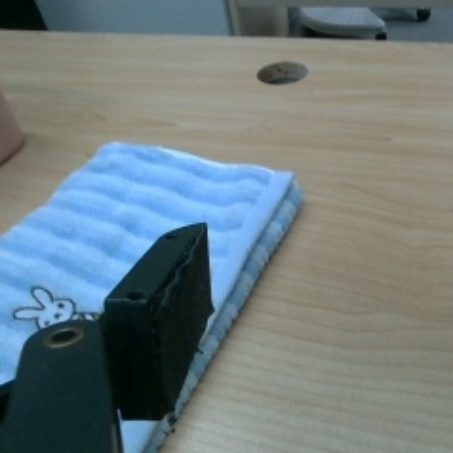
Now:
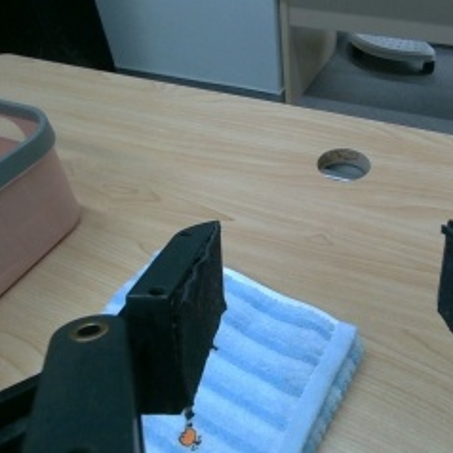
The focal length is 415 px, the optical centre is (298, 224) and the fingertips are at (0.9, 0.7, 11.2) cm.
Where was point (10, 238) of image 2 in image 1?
out of view
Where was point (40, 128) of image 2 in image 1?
out of view
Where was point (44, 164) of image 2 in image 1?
out of view
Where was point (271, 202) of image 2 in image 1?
[213, 108]
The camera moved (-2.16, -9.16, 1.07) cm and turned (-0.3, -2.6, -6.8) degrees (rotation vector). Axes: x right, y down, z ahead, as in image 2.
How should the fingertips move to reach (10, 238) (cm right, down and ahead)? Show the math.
In image 1: out of view, so can't triangulate
Depth by eye ~ 27.7 cm
Right of the camera ~ -19.4 cm
Down from the camera ~ 1.0 cm
From the fingertips = (right, down, depth) - fingertips = (-19.4, 1.0, 27.7) - (0.9, 0.7, 11.2) = (-20.3, 0.3, 16.5) cm
Would the fingertips close on that exact spot? no
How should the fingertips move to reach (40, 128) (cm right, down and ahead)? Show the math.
In image 1: out of view, so can't triangulate
Depth by eye ~ 27.7 cm
Right of the camera = (x - centre x) * depth / focal length = (40 - 298) * 27.7 / 415 = -17.2 cm
Down from the camera = (y - centre y) * depth / focal length = (128 - 224) * 27.7 / 415 = -6.4 cm
From the fingertips = (right, down, depth) - fingertips = (-17.2, -6.4, 27.7) - (0.9, 0.7, 11.2) = (-18.1, -7.1, 16.5) cm
Would the fingertips close on that exact spot? no
